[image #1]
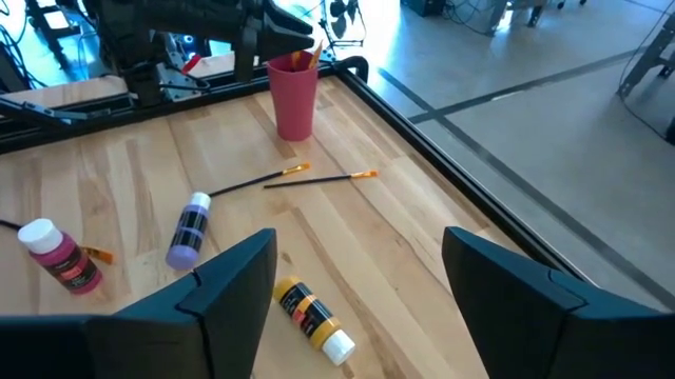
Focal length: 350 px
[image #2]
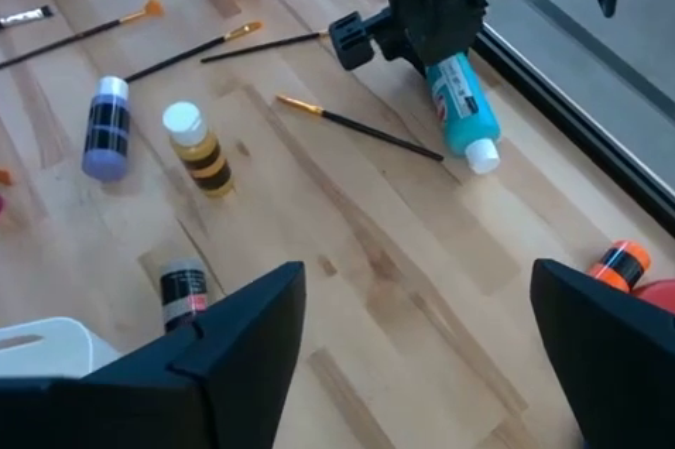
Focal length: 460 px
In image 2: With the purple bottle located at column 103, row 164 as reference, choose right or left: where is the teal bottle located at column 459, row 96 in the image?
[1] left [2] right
2
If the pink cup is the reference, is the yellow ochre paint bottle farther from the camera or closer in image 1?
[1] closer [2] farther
1
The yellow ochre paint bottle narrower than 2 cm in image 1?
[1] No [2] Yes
1
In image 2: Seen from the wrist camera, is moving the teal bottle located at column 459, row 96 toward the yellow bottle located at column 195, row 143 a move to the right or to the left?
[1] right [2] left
2
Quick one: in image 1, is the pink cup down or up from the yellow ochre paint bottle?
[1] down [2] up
2
